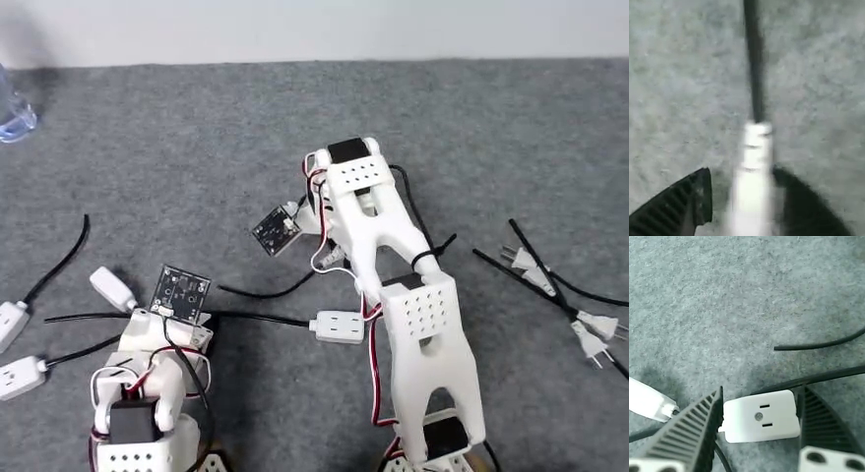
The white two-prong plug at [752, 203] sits 0.11 m from the camera.
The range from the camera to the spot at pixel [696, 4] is 0.10 m.
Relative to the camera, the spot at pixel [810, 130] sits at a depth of 0.11 m.
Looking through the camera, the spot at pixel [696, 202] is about 0.11 m away.
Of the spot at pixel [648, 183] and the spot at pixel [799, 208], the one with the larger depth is the spot at pixel [648, 183].
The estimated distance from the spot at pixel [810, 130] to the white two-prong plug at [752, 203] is 0.03 m.
